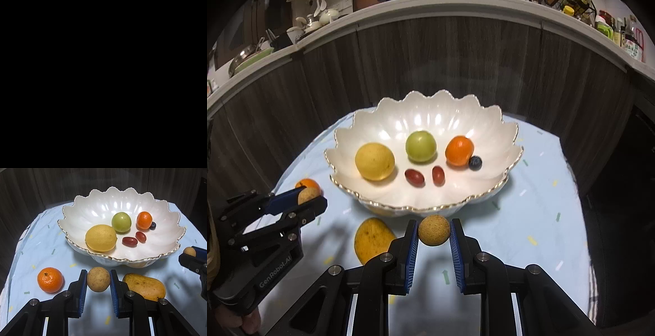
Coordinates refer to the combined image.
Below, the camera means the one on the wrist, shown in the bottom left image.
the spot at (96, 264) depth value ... 0.21 metres
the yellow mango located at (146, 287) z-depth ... 0.15 metres
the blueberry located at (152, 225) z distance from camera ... 0.26 metres
